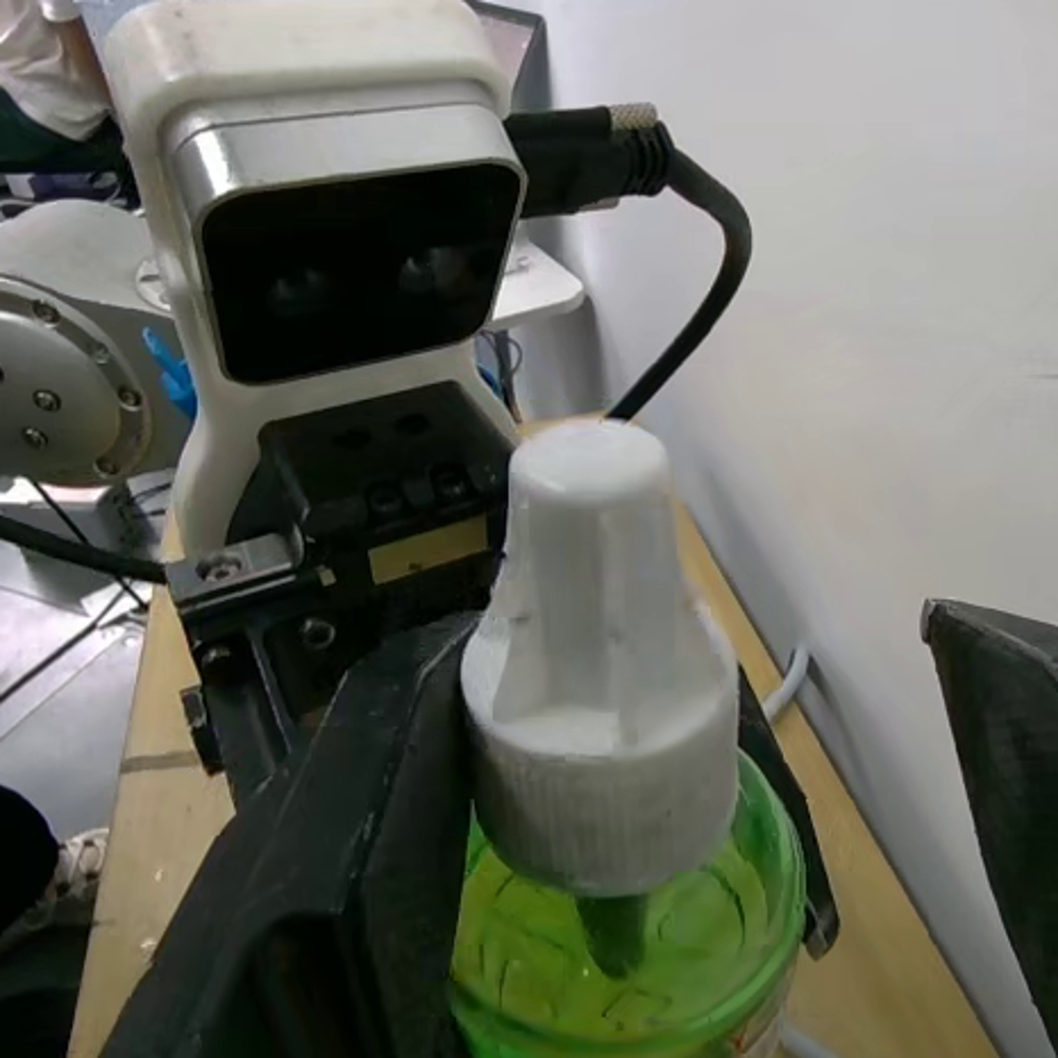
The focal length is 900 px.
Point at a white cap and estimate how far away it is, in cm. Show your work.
Pixel: (593, 659)
Opposite edges: (587, 418), (607, 896)
Size in the image = sqrt((607 - 587)^2 + (896 - 418)^2) = 478 px
True size: about 4.7 cm
Distance from the camera = focal length * true size / size in the image = 900 * 4.7 / 478 = 8.8 cm
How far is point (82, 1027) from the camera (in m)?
0.31
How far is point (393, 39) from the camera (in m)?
0.11
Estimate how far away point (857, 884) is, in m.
0.35
